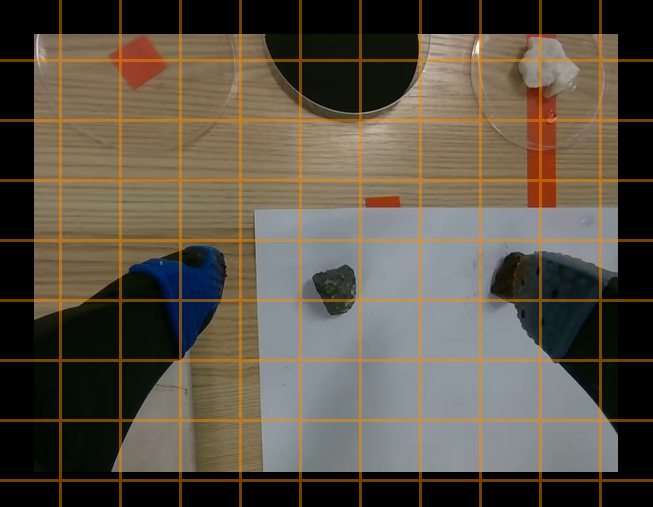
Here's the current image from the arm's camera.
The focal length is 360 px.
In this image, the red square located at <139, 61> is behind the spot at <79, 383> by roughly 0.11 m.
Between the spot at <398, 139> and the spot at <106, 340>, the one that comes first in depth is the spot at <106, 340>.
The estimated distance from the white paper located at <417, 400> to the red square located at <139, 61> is 0.23 m.
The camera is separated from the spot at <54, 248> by 0.17 m.
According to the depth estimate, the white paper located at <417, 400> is 0.20 m from the camera.
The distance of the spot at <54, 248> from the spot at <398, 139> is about 0.18 m.
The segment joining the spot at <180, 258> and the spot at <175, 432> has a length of 0.11 m.
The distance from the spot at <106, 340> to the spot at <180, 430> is 0.12 m.
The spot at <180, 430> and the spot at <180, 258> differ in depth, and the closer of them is the spot at <180, 258>.
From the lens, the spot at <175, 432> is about 0.17 m away.
